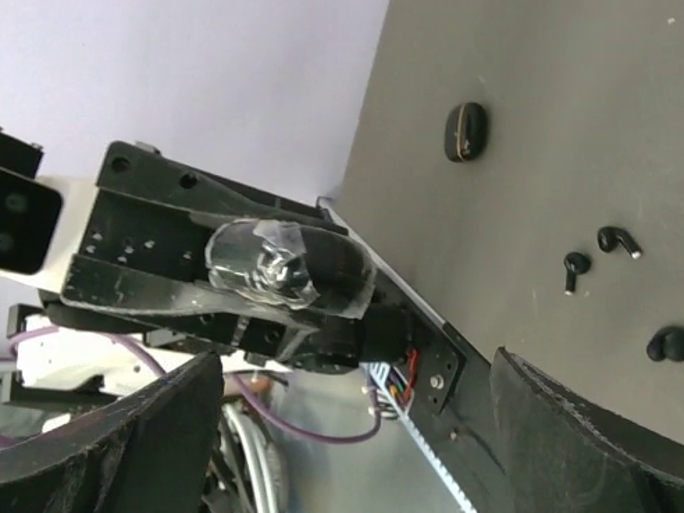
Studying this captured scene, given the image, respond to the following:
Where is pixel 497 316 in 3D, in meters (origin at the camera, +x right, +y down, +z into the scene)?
(0.135, 0.052, 0.465)

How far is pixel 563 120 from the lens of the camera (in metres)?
0.417

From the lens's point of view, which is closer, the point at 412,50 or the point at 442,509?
the point at 442,509

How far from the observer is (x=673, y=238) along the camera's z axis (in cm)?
32.9

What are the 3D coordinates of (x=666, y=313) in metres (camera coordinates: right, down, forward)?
(0.203, 0.035, 0.327)

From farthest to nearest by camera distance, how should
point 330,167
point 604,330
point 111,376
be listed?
point 330,167
point 111,376
point 604,330

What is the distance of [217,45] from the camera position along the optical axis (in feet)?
2.253

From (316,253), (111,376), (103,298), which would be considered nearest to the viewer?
(316,253)

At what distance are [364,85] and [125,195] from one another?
1.931ft

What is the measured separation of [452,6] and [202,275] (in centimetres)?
44.2

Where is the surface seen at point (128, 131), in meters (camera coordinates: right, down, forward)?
(-0.262, -0.153, 0.693)

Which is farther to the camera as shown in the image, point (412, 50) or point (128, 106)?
point (128, 106)

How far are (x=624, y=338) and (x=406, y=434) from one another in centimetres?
28.1

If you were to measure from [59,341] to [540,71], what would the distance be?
18.03 inches

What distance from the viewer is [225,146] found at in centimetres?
74.5

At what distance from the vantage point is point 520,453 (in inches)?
4.55

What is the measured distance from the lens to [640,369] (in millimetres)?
340

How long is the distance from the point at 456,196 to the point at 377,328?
151 mm

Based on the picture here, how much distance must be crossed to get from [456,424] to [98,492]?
0.455 metres

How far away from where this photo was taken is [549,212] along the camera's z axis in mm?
422

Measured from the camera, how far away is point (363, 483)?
641 millimetres

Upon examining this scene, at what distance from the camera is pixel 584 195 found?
15.47 inches

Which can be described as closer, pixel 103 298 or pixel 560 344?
pixel 103 298
